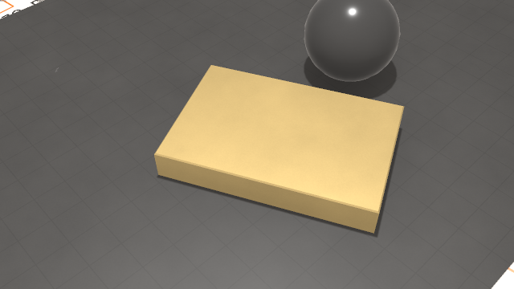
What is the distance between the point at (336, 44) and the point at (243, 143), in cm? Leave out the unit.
9.3

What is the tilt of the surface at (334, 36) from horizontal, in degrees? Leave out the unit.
63

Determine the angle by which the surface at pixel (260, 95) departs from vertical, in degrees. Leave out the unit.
90

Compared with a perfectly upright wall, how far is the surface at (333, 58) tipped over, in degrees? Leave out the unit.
1

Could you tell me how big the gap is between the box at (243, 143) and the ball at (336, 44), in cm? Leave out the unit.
1.7

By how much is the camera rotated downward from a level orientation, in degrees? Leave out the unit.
47

